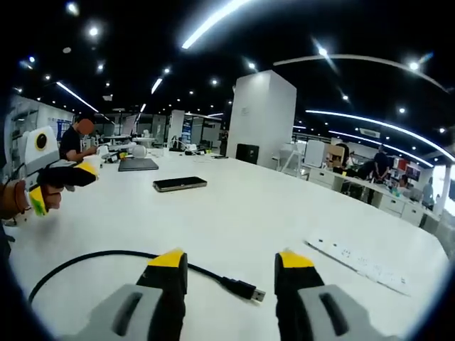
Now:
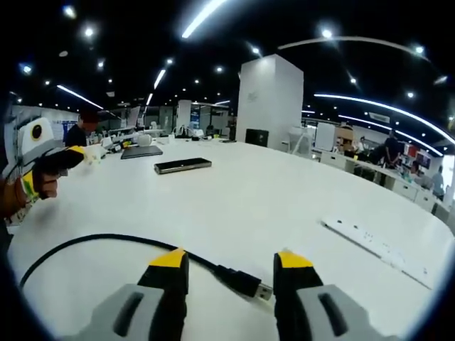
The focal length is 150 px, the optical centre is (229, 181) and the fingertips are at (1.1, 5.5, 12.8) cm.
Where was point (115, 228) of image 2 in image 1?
[121, 244]
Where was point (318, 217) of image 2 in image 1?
[303, 237]
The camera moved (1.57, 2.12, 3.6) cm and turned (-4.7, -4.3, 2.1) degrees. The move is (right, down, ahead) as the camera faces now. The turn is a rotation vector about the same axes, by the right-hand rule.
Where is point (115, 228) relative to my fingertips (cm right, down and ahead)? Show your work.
Match in image 1: (121, 244)
Lens distortion: too large to triangulate
Depth by eye ≈ 15.2 cm
Right of the camera ≈ -15.3 cm
Down from the camera ≈ 6.3 cm
From the fingertips = (right, down, depth) − fingertips = (-15.3, 6.3, 15.2) − (1.1, 5.5, 12.8) = (-16.4, 0.8, 2.4) cm
Between the fingers? no
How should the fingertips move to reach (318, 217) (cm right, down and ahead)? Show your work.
Match in image 1: (303, 237)
Lens distortion: too large to triangulate
Depth by eye ≈ 21.7 cm
Right of the camera ≈ 15.3 cm
Down from the camera ≈ 6.2 cm
From the fingertips = (right, down, depth) − fingertips = (15.3, 6.2, 21.7) − (1.1, 5.5, 12.8) = (14.2, 0.7, 8.9) cm
Between the fingers? no
